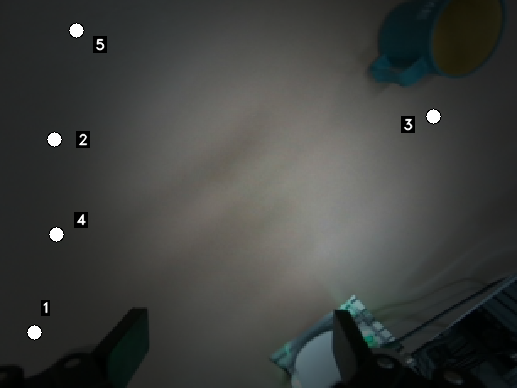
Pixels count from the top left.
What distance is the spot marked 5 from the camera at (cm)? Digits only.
30.3
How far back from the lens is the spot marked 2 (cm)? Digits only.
33.9
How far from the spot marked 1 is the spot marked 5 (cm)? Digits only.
39.9
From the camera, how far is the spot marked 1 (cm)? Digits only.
43.4
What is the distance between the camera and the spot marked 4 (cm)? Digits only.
38.2
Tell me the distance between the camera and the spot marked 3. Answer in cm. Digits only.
43.0
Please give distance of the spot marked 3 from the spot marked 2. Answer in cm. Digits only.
47.6
